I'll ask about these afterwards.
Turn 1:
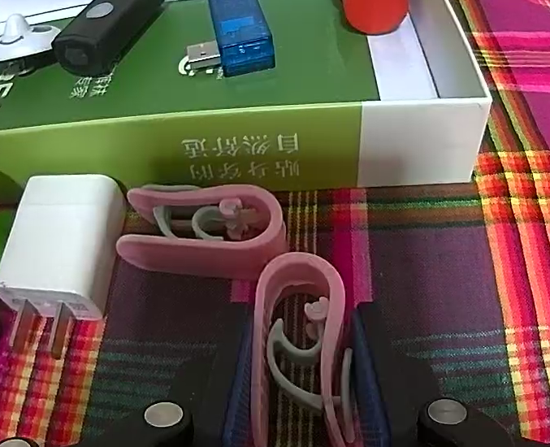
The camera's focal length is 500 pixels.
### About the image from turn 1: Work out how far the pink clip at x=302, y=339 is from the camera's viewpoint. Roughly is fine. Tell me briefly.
About 13 centimeters.

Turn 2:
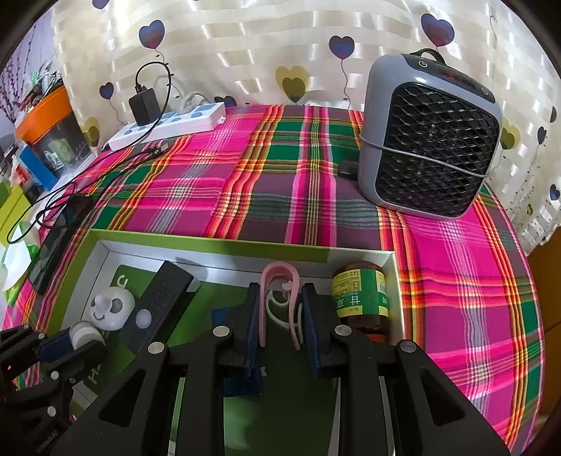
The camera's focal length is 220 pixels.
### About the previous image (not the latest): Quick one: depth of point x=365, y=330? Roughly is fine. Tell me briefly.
11 centimeters from the camera.

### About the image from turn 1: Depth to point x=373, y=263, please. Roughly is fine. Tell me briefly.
That's 14 centimeters.

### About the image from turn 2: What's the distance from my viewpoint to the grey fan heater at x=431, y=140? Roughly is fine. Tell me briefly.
Around 11 centimeters.

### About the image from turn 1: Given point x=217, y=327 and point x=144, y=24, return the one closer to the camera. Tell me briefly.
Point x=217, y=327 is nearer.

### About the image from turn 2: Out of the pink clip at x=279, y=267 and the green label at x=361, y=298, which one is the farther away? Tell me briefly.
That would be the pink clip.

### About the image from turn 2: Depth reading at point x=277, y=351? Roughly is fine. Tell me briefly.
Looks like 11 centimeters.

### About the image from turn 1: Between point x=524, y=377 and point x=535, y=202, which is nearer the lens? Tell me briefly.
Point x=524, y=377 is closest.

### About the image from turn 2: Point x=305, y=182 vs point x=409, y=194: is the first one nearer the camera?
No

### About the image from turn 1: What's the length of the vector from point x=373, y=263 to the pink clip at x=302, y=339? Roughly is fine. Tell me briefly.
Estimated: 3 centimeters.

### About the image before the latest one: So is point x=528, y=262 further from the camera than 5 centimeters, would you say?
Yes

